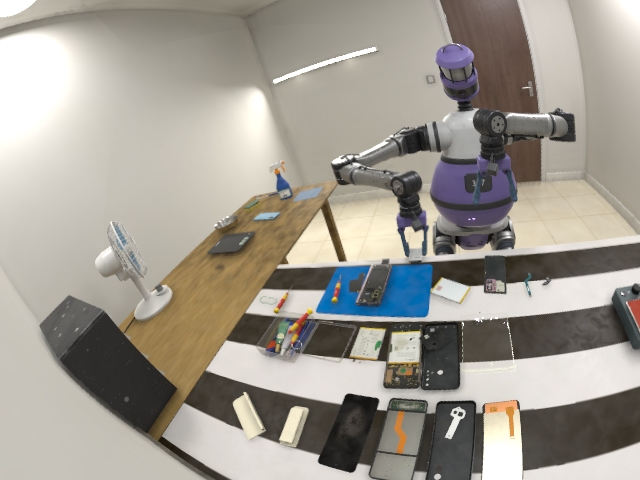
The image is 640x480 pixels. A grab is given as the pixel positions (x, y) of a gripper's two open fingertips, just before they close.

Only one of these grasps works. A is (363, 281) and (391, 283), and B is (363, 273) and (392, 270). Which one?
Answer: A

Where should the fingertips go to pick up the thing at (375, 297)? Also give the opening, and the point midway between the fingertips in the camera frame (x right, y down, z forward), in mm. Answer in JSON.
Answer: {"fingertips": [[360, 285], [391, 286]], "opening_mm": 89, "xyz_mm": [153, 127, 741]}

